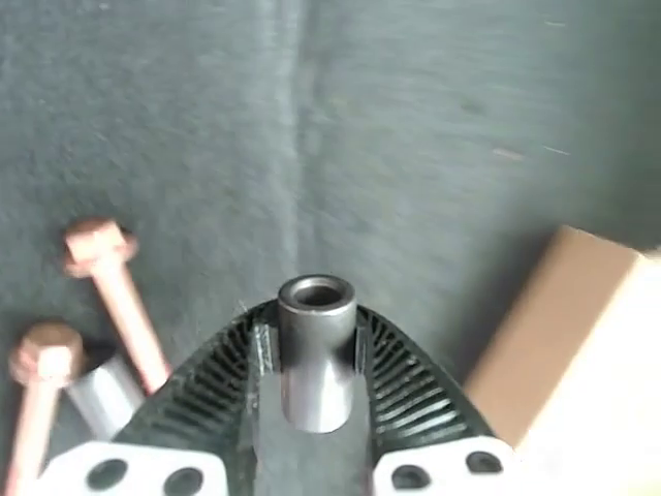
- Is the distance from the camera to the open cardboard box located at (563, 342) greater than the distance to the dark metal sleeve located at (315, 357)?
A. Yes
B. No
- A
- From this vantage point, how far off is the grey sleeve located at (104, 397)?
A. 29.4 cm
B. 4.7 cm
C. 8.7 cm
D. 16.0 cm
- D
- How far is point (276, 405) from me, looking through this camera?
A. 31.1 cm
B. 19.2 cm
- B
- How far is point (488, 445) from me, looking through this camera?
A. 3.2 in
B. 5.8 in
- A
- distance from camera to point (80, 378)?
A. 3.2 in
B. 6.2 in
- B
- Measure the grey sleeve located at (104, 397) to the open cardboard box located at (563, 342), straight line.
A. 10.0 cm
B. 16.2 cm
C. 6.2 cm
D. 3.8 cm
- B
